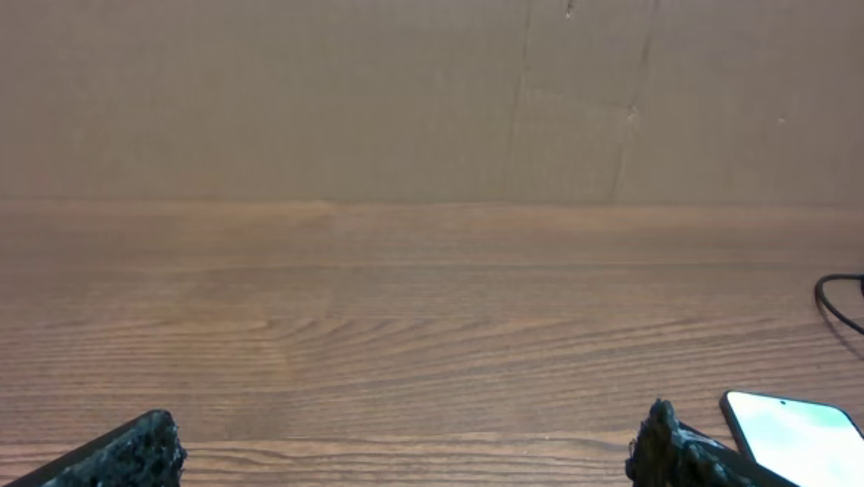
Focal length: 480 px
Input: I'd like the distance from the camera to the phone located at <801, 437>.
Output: about 301 millimeters
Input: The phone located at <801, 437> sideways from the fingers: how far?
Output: 245 millimeters right
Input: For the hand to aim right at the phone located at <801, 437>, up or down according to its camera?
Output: down
